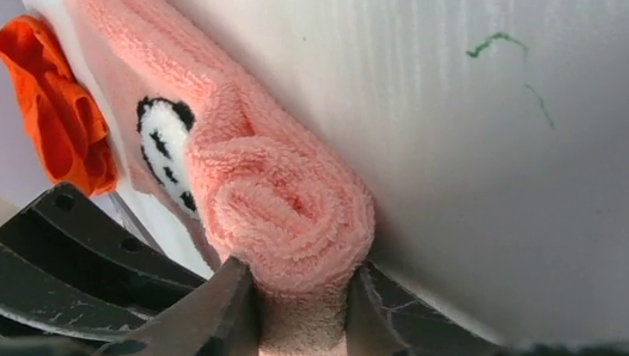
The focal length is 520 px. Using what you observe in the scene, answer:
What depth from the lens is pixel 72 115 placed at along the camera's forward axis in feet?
1.537

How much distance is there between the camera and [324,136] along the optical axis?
13.3cm

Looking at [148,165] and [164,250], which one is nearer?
[148,165]

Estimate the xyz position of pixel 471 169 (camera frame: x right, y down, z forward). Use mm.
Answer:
(28, -2, 94)

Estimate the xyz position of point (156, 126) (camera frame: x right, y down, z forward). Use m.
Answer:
(-0.053, -0.017, 0.173)

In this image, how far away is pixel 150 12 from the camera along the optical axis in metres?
0.168

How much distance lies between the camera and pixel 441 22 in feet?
0.277

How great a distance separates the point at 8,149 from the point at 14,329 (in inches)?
22.52

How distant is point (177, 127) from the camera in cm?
16.4

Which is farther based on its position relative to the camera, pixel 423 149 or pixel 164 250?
pixel 164 250

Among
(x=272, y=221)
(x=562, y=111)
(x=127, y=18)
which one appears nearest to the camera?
(x=562, y=111)

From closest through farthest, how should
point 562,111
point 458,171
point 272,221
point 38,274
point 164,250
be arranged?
point 562,111 < point 458,171 < point 272,221 < point 38,274 < point 164,250

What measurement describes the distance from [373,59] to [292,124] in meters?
0.040

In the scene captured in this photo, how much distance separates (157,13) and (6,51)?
18.10 inches

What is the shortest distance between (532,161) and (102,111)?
419 millimetres

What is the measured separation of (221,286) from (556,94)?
0.070 meters

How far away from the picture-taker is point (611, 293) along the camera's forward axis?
0.081 metres

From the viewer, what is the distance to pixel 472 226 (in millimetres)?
101

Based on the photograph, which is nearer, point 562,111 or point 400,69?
point 562,111

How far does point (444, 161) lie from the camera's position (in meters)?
0.099

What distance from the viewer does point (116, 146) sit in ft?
1.501

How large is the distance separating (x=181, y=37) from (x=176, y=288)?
0.308ft

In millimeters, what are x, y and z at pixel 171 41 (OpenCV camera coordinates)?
(-44, -42, 160)
